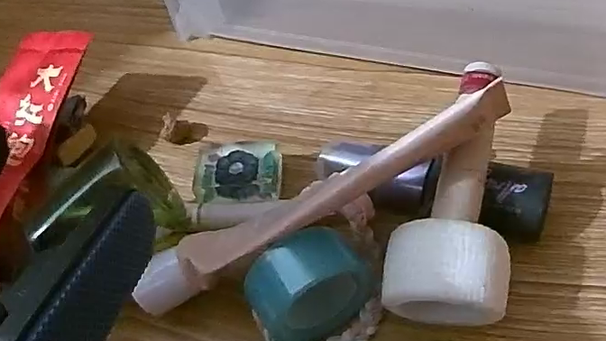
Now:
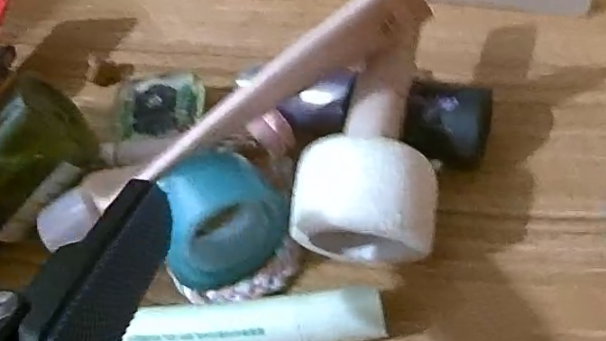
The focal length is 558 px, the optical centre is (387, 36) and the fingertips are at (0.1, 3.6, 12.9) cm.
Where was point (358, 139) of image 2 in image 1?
[443, 221]
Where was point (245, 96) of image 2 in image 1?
[346, 184]
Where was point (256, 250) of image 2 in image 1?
[342, 312]
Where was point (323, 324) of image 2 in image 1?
out of view
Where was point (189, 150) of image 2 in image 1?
[289, 227]
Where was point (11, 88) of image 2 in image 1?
[104, 150]
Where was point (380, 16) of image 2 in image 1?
[473, 118]
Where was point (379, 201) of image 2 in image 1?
[461, 275]
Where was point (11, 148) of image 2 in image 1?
[90, 200]
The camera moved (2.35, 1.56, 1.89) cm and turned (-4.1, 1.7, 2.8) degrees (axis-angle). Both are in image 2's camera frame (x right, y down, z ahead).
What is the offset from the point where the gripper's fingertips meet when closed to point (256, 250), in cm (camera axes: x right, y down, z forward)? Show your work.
Match in image 1: (342, 312)
Lens distortion: too large to triangulate
Depth by eye ≈ 15.0 cm
Right of the camera ≈ -3.8 cm
Down from the camera ≈ 6.2 cm
Offset = (right, down, depth) - fingertips = (-3.8, 6.2, 15.0) - (0.1, 3.6, 12.9) = (-3.9, 2.6, 2.1) cm
If I closed now, would that point be between the fingertips? no
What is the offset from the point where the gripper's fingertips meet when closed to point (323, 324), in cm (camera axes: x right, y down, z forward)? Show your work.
Match in image 1: out of view, so can't triangulate
Depth by eye ≈ 12.8 cm
Right of the camera ≈ -1.6 cm
Down from the camera ≈ 7.3 cm
Offset = (right, down, depth) - fingertips = (-1.6, 7.3, 12.8) - (0.1, 3.6, 12.9) = (-1.7, 3.7, -0.1) cm
If I closed now, would that point be between the fingertips? no
